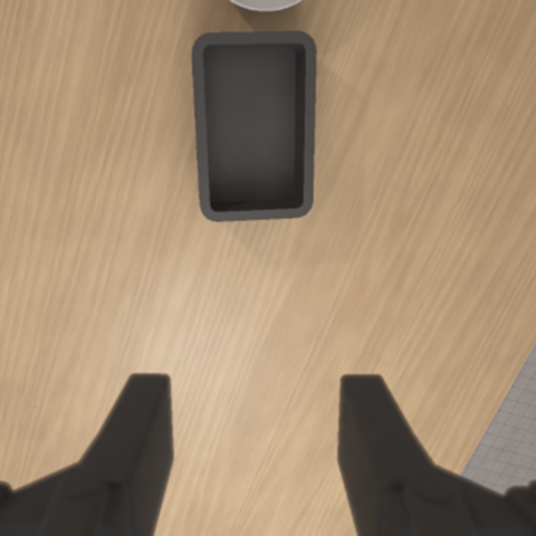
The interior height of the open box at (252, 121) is 3.9 cm.
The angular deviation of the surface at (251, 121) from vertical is 90 degrees.
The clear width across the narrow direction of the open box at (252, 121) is 7.5 cm.
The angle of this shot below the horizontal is 69 degrees.
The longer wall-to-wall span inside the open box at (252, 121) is 12.2 cm.
